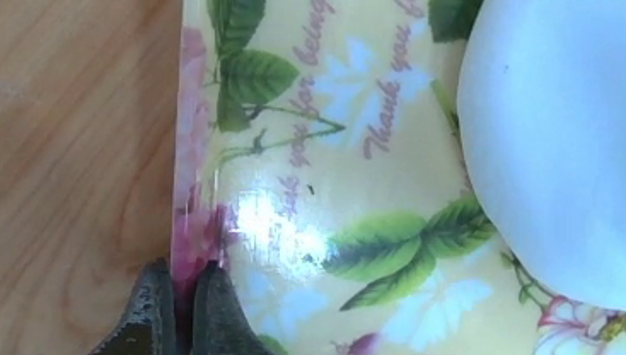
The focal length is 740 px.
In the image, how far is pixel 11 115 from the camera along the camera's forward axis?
0.421ft

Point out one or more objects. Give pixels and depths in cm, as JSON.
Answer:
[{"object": "floral tray", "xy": [311, 120], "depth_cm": 14.3}]

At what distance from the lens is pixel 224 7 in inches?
5.10

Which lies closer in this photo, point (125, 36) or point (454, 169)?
point (125, 36)

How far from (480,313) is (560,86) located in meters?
0.055

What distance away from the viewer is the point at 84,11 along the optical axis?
0.414 feet

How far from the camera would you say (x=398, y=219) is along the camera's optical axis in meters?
0.156

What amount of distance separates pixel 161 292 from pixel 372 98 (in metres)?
0.055

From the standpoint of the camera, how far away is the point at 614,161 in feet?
0.509

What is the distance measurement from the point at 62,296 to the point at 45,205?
0.020 meters

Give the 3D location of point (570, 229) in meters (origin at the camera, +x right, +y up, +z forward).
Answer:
(0.051, -0.011, 0.157)

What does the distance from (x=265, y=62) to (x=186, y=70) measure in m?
0.015

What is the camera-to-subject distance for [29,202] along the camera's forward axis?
135 millimetres

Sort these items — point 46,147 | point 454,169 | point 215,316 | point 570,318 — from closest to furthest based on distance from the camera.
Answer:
point 215,316 < point 46,147 < point 454,169 < point 570,318

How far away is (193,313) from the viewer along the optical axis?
4.83 inches

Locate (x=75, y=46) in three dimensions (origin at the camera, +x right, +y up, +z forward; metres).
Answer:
(-0.042, 0.023, 0.128)

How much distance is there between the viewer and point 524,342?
0.585 feet

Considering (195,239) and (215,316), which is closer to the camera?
(215,316)
